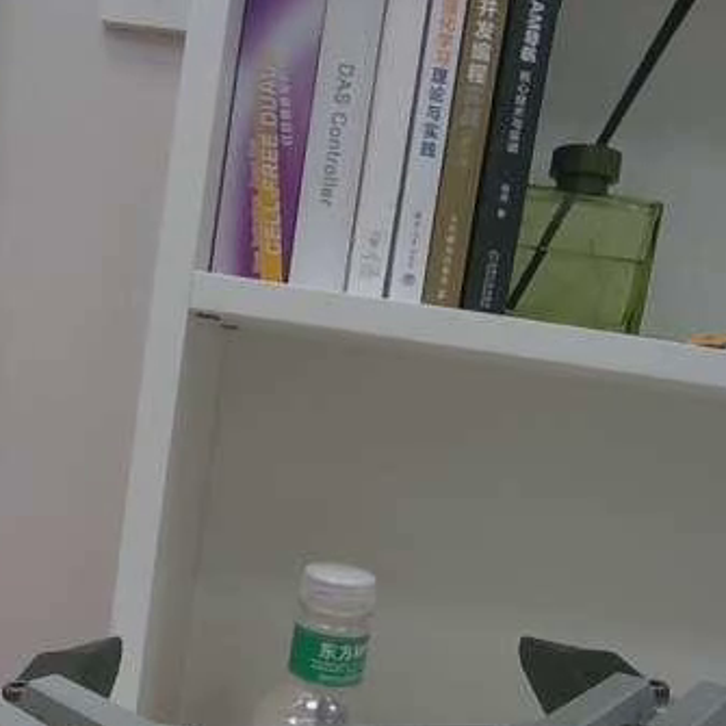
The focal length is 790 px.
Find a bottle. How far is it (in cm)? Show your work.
Location: (330, 640)
Edge pixels: (290, 641), (364, 665)
Size in the image = √((364 − 290)² + (665 − 641)²) = 78 px
Real size ≈ 3.9 cm
Depth = focal length × real size / size in the image = 790 × 3.9 / 78 = 39.5 cm
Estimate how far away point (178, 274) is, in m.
0.352
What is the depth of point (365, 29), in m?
0.389
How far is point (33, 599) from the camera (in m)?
0.598
